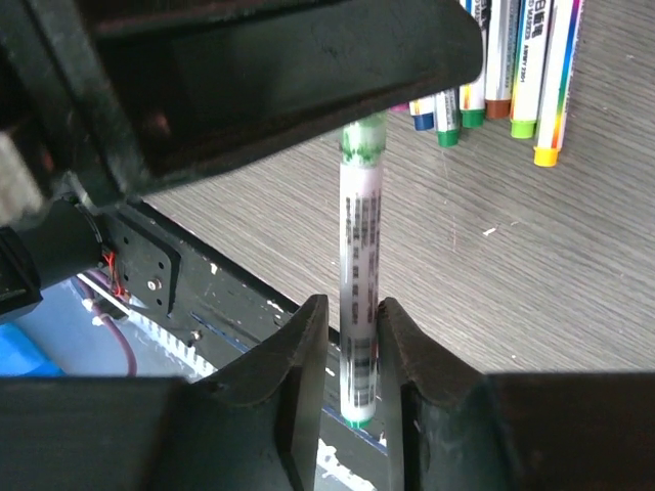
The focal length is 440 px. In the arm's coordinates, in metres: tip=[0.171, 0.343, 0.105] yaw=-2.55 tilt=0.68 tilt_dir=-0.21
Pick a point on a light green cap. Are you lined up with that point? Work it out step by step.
Light green cap: pixel (522, 130)
Going straight down, the gripper lands at: (443, 222)
Offset right in the picture ≈ 0.033 m
Offset up in the picture ≈ 0.050 m
Picture right, in the arm's axes = (cos(yaw), sin(yaw)) = (cos(-2.55), sin(-2.55)) = (-0.830, -0.558)
Picture up, in the arm's axes = (-sin(yaw), cos(yaw)) = (0.558, -0.830)
Move = offset right × picture right + offset up × picture up = 0.033 × (-0.830, -0.558) + 0.050 × (0.558, -0.830) = (0.001, -0.060) m
Target = tip + move = (0.171, 0.343) + (0.001, -0.060) = (0.172, 0.283) m
Length of the move = √(0.001² + (-0.060)²) = 0.060 m
Lined up (within 0.02 m)? 0.060 ≥ 0.02, so no
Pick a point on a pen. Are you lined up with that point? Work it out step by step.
Pen: pixel (561, 41)
Going straight down, the gripper lands at: (443, 222)
Offset right in the picture ≈ 0.044 m
Offset up in the picture ≈ 0.083 m
Picture right, in the arm's axes = (cos(yaw), sin(yaw)) = (cos(-2.55), sin(-2.55)) = (-0.830, -0.558)
Picture up, in the arm's axes = (-sin(yaw), cos(yaw)) = (0.558, -0.830)
Move = offset right × picture right + offset up × picture up = 0.044 × (-0.830, -0.558) + 0.083 × (0.558, -0.830) = (0.010, -0.093) m
Target = tip + move = (0.171, 0.343) + (0.010, -0.093) = (0.181, 0.250) m
Length of the move = √(0.010² + (-0.093)²) = 0.094 m
Lined up (within 0.02 m)? 0.094 ≥ 0.02, so no
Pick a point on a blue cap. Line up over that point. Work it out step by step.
Blue cap: pixel (423, 122)
Going straight down, the gripper lands at: (443, 222)
Offset right in the picture ≈ -0.011 m
Offset up in the picture ≈ 0.051 m
Picture right, in the arm's axes = (cos(yaw), sin(yaw)) = (cos(-2.55), sin(-2.55)) = (-0.830, -0.558)
Picture up, in the arm's axes = (-sin(yaw), cos(yaw)) = (0.558, -0.830)
Move = offset right × picture right + offset up × picture up = -0.011 × (-0.830, -0.558) + 0.051 × (0.558, -0.830) = (0.038, -0.036) m
Target = tip + move = (0.171, 0.343) + (0.038, -0.036) = (0.209, 0.307) m
Length of the move = √(0.038² + (-0.036)²) = 0.052 m
Lined up already (within 0.02 m)? 0.052 ≥ 0.02, so no
